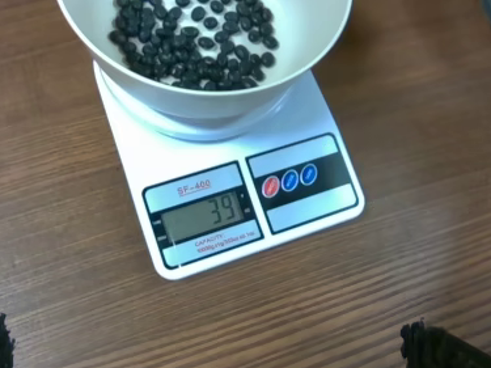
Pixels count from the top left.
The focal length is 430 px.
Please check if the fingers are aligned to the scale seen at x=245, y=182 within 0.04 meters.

nope

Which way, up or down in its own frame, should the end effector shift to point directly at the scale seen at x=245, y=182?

down

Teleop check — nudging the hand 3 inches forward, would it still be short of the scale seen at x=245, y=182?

yep

